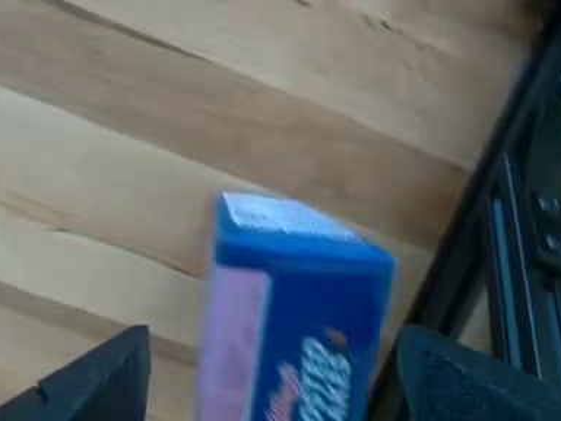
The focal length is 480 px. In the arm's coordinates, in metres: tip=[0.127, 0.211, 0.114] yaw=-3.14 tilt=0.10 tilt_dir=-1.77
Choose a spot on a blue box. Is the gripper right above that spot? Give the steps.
Blue box: at (301, 278)
Spot straight below the gripper: (253, 235)
Offset right in the image: about 0.006 m
Offset up in the image: about 0.012 m (measured in the arm's xy plane; from this camera angle, the point appears below the landing spot)
Image right, in the arm's axes = (cos(yaw), sin(yaw)) = (cos(-3.14), sin(-3.14)) = (-1.000, -0.002)
Image up, in the arm's axes = (-sin(yaw), cos(yaw)) = (0.002, -1.000)
Move = offset right * image right + offset up * image up = 0.006 * (-1.000, -0.002) + 0.012 * (0.002, -1.000) = (-0.006, -0.012) m
Goal = tip + move = (0.127, 0.211) + (-0.006, -0.012) = (0.121, 0.199) m
Length of the move = sqrt((-0.006)^2 + (-0.012)^2) = 0.013 m
Lined up (within 0.02 m)? 0.013 < 0.02, so yes
